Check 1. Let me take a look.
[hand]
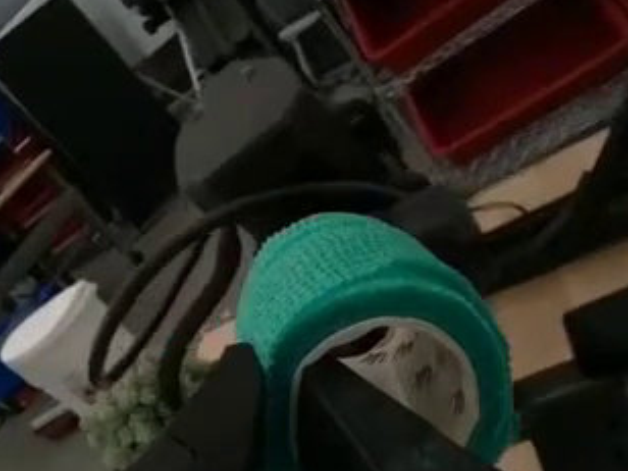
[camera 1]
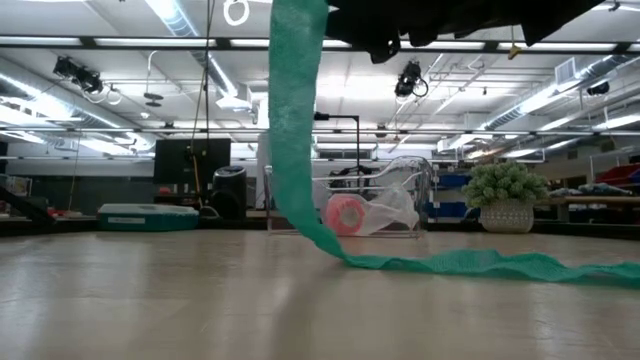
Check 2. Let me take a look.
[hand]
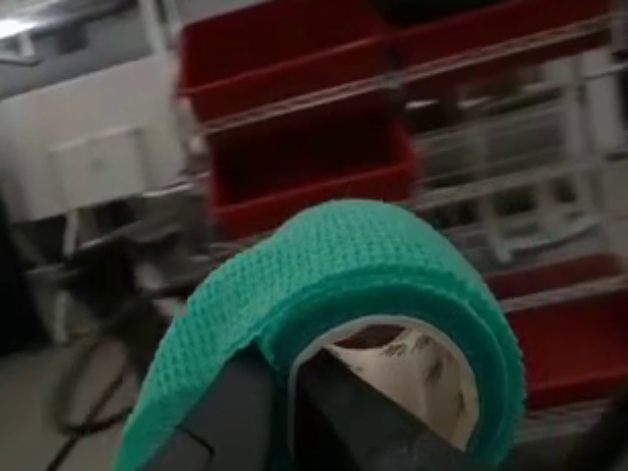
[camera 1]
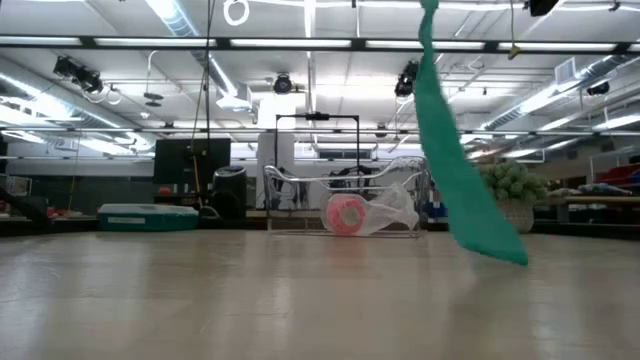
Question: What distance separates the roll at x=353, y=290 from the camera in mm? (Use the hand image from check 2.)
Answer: 102

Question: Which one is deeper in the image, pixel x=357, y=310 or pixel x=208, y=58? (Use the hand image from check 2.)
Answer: pixel x=208, y=58

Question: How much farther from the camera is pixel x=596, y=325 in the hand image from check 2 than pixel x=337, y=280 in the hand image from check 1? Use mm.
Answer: 1954

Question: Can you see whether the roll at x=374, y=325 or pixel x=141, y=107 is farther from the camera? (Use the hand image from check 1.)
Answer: pixel x=141, y=107

